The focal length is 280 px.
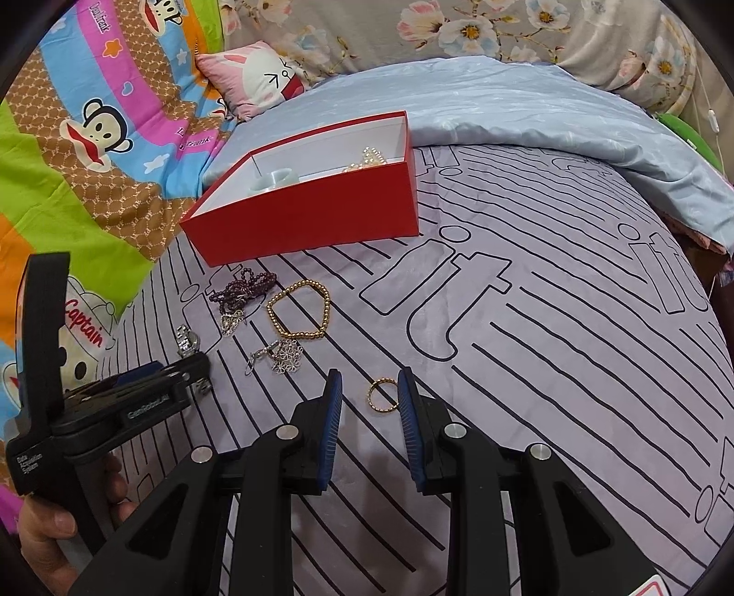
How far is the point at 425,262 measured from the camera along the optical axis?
0.205 metres

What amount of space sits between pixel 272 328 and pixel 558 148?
41.2 cm

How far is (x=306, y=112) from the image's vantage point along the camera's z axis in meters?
0.534

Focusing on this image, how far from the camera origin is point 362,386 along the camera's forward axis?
16.1cm

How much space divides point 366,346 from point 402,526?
10.8cm

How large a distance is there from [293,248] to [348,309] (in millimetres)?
95

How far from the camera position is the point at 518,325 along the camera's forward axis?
15.7 centimetres

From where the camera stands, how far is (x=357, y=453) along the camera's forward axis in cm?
13.7

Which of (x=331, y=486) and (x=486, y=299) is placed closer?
(x=331, y=486)

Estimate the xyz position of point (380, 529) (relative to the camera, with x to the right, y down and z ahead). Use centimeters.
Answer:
(0.6, 10.8, 10.8)

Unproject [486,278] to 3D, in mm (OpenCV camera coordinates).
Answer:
(82, -21, 184)

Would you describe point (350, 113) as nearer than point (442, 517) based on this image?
No

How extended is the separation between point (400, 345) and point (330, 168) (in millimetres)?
294

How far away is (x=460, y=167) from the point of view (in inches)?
11.29

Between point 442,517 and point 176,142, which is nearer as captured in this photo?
point 442,517

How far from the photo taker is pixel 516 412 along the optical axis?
0.418ft

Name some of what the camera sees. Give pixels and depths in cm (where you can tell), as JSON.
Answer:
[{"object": "striped lilac sheet", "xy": [551, 321], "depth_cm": 15.1}, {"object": "gold ring", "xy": [382, 395]}, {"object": "red box", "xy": [317, 216], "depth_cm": 21.7}]

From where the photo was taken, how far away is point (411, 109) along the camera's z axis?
38.4 centimetres
